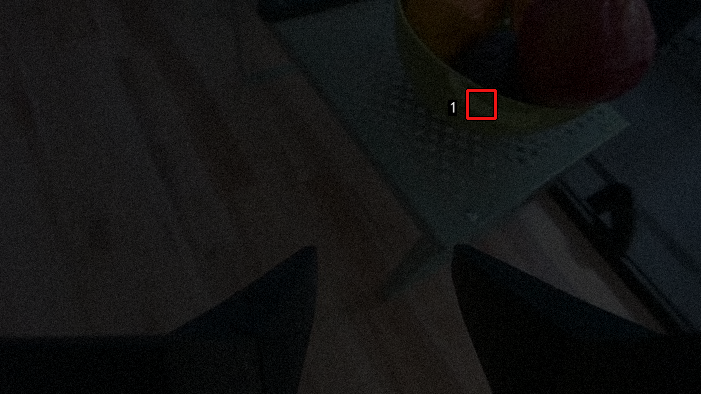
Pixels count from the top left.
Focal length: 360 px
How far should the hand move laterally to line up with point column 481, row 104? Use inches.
It comes to 2.2in right.
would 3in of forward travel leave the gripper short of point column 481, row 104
yep
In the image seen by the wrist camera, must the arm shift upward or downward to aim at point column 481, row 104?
Move up in the image.
